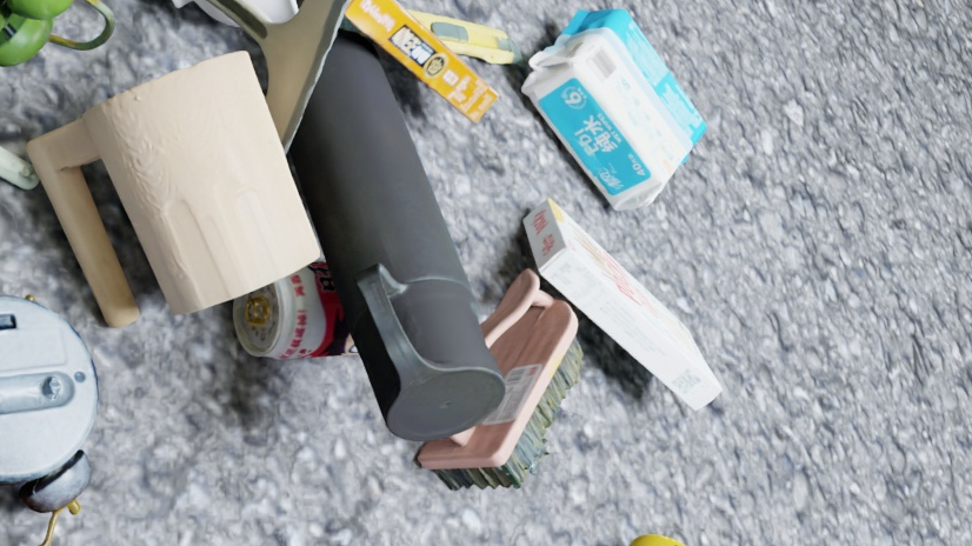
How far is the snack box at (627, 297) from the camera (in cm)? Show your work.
Edges: (525, 217), (716, 397)
Actual size across the view ≈ 17.9 cm
Size in the image = √((716 - 525)² + (397 - 217)²) = 262 px
Focal length ≈ 1080 px
Distance from the camera = focal length · actual size / size in the image = 1080 · 17.9 / 262 = 73.8 cm
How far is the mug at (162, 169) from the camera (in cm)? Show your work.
Edges: (65, 236), (285, 152)
Actual size across the view ≈ 11.4 cm
Size in the image = √((285 - 65)² + (236 - 152)²) = 235 px
Distance from the camera = focal length · actual size / size in the image = 1080 · 11.4 / 235 = 52.4 cm
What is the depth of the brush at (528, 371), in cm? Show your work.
Edges: (550, 294), (451, 488)
Actual size across the view ≈ 13.3 cm
Size in the image = √((550 - 451)² + (488 - 294)²) = 218 px
Distance from the camera = focal length · actual size / size in the image = 1080 · 13.3 / 218 = 65.9 cm
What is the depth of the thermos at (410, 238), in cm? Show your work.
Edges: (327, 56), (472, 427)
Actual size across the view ≈ 20.7 cm
Size in the image = √((472 - 327)² + (427 - 56)²) = 398 px
Distance from the camera = focal length · actual size / size in the image = 1080 · 20.7 / 398 = 56.2 cm
